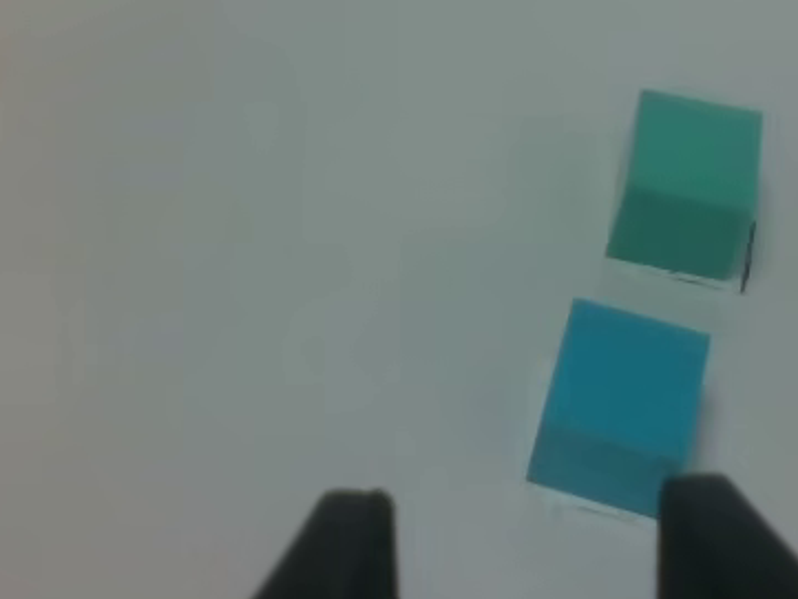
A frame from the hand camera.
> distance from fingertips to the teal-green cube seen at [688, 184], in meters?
~0.295 metres
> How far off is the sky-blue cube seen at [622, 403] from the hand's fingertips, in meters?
~0.239 metres
